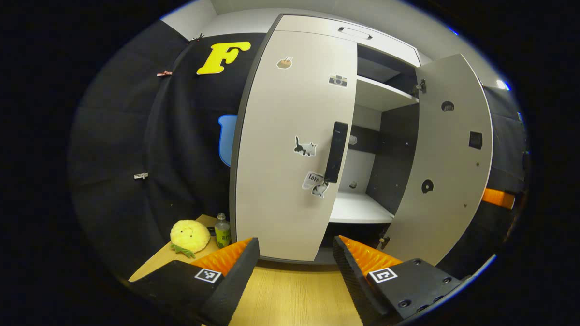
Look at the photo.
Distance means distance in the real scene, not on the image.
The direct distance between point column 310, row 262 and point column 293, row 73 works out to 65 cm.
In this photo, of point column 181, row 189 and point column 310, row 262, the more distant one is point column 181, row 189.
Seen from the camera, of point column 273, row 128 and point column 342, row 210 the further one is point column 342, row 210.
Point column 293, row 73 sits 32 cm from the camera.
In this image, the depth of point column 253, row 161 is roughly 36 cm.
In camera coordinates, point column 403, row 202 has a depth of 37 cm.
